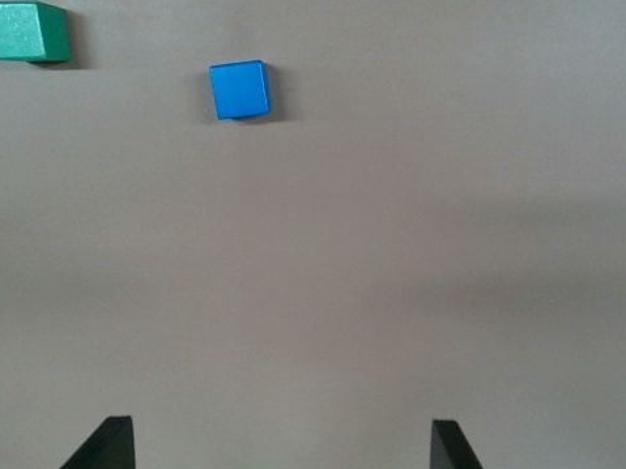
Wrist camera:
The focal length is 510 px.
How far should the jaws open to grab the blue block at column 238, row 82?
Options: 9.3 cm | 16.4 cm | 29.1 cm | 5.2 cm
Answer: 5.2 cm
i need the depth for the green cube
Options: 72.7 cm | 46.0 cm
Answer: 46.0 cm
